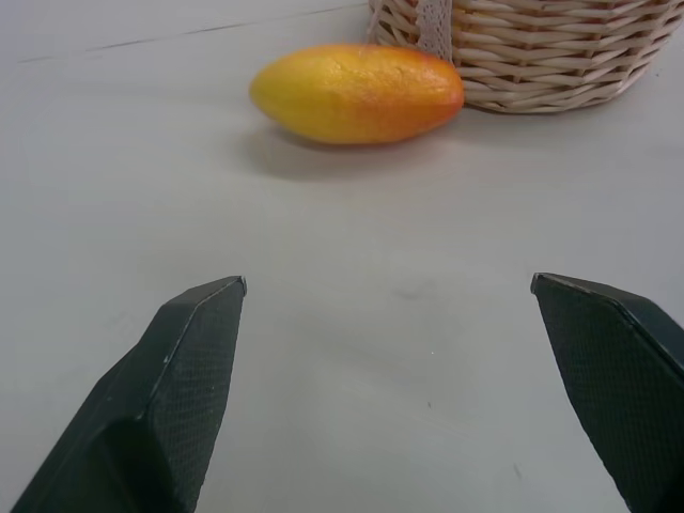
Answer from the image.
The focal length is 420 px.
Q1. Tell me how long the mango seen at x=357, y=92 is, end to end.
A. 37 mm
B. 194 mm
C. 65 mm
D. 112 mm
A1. D

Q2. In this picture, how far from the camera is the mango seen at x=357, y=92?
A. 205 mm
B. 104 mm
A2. A

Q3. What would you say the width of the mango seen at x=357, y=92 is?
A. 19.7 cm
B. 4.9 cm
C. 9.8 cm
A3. B

